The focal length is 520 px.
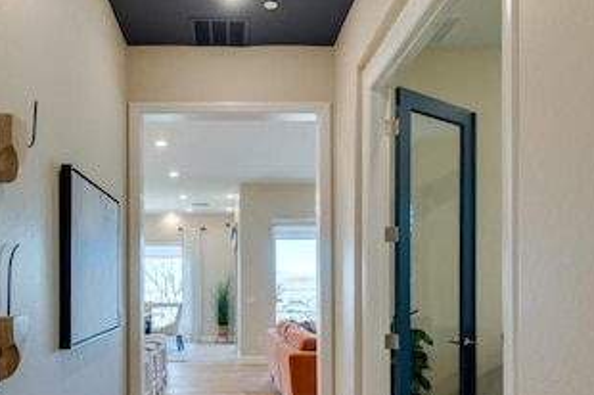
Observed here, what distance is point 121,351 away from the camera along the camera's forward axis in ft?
10.8

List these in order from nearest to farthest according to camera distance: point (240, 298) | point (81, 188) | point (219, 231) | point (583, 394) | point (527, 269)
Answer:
point (583, 394) < point (527, 269) < point (81, 188) < point (240, 298) < point (219, 231)

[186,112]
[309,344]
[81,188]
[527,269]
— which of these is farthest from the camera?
[309,344]

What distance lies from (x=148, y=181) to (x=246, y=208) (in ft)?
5.37

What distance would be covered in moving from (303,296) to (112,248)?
649 centimetres

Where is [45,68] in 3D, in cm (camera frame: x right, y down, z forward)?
(-99, -50, 205)

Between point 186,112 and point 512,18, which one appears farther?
point 186,112

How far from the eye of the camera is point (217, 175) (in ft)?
25.9

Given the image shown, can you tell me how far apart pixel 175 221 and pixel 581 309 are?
10681 mm

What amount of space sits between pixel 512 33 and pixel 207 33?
255 centimetres

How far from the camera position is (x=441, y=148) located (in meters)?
3.53

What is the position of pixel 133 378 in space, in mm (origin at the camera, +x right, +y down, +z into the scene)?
(-1149, 1262, 3405)

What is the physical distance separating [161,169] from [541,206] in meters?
6.49

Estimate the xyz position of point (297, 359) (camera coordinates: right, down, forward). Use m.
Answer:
(-0.01, 1.43, 4.48)

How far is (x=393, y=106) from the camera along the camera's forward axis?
3166 millimetres

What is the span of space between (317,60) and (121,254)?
194cm

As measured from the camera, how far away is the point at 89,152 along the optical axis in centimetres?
267

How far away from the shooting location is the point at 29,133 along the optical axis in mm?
1833

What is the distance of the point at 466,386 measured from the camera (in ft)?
10.8

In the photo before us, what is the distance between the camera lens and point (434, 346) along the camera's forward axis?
342 cm

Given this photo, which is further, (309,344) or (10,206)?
(309,344)

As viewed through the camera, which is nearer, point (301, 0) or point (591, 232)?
point (591, 232)

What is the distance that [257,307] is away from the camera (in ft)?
27.8
